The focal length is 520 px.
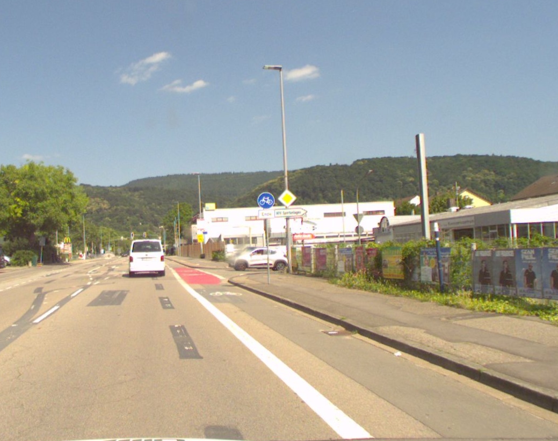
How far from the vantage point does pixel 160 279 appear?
82.0ft

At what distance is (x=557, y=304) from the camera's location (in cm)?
1019

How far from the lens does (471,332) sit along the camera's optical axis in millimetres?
8716

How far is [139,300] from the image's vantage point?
14.9m

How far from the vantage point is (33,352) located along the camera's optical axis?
23.2 ft

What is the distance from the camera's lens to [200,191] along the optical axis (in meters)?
56.3

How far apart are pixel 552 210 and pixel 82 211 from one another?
43.4 meters

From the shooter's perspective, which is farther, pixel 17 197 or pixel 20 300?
pixel 17 197

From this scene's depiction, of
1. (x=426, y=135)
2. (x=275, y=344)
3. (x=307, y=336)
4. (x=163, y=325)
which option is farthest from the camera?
(x=426, y=135)

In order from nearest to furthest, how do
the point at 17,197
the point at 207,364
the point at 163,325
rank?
the point at 207,364
the point at 163,325
the point at 17,197

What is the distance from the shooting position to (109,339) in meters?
8.37

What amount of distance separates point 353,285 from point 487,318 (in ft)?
20.3

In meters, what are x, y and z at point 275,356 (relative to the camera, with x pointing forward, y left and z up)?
(7.37, 0.11, -1.85)

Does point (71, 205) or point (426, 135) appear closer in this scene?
point (426, 135)

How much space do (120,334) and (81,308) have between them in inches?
179

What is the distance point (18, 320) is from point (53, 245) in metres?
60.5

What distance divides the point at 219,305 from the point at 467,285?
5.55 meters

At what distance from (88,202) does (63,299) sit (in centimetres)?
4710

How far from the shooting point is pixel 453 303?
37.5 feet

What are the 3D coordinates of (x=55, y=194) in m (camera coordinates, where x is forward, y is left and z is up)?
(50.60, 23.31, 2.77)

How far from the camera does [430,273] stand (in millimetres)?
13553

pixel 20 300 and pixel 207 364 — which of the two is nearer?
pixel 207 364

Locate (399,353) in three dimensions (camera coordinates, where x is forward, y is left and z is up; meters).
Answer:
(7.97, -1.56, -1.85)
